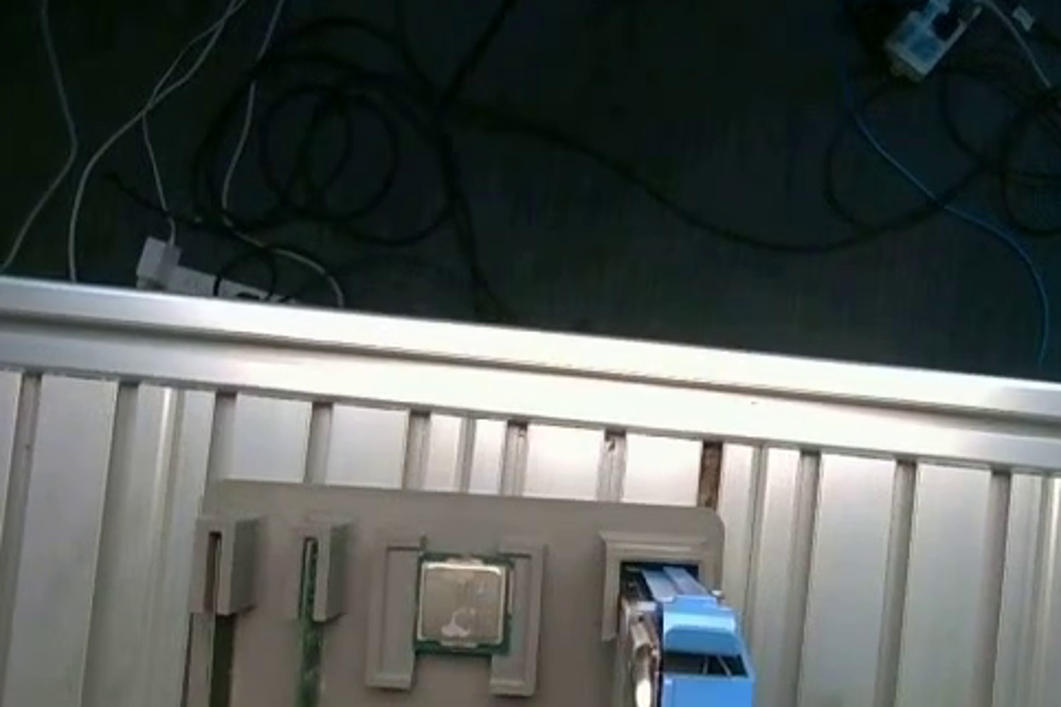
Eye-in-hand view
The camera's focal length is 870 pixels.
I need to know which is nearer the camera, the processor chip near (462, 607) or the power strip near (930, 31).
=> the processor chip
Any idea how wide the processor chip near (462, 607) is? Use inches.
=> 1.4 in
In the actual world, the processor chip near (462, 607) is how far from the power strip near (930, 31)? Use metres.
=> 1.168 m
